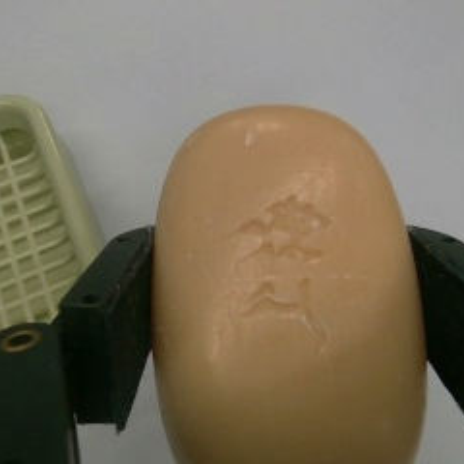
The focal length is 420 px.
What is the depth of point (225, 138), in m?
0.090
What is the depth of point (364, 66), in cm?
24.8
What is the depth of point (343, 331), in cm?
7.4
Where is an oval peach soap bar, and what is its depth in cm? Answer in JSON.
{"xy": [290, 356], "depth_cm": 7.2}
